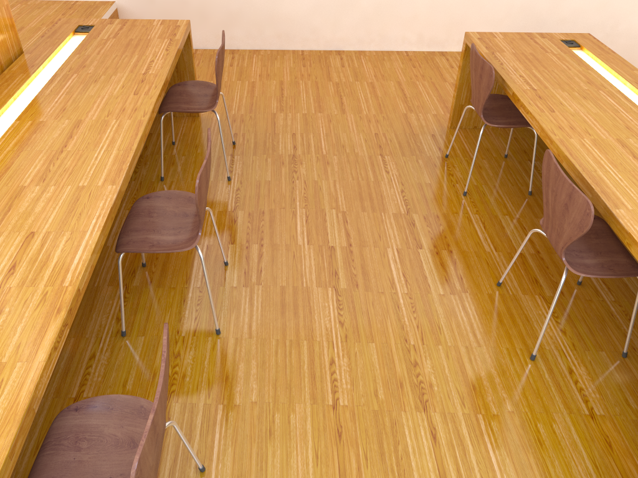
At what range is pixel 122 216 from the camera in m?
2.73

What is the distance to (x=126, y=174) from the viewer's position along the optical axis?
76.1 inches

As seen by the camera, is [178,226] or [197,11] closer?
[178,226]

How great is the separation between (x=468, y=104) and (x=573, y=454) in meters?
2.32

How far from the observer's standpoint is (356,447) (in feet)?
5.85

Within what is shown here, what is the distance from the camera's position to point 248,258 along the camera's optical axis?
251 cm

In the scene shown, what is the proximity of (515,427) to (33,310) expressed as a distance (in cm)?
152

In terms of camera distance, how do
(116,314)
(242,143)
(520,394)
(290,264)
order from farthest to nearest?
(242,143)
(290,264)
(116,314)
(520,394)

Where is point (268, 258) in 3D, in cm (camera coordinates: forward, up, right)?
(251, -9, -23)

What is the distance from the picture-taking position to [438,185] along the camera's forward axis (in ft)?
10.0

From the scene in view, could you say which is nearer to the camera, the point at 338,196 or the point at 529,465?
the point at 529,465

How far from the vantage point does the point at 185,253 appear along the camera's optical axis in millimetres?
2522

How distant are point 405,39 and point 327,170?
2.14 metres

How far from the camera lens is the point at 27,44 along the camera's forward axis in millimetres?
3538

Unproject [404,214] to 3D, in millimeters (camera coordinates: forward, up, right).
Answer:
(2818, 126, 434)

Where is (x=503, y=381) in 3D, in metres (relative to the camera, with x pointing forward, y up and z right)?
(2.01, -0.52, 0.67)

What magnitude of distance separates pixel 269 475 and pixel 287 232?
1232 millimetres

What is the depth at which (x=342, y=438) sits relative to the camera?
5.92 ft

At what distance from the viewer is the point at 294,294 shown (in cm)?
233

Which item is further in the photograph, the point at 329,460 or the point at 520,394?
the point at 520,394

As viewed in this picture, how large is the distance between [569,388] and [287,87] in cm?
287

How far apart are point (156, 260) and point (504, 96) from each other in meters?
2.04

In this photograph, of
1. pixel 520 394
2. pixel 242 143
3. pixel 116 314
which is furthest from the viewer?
pixel 242 143
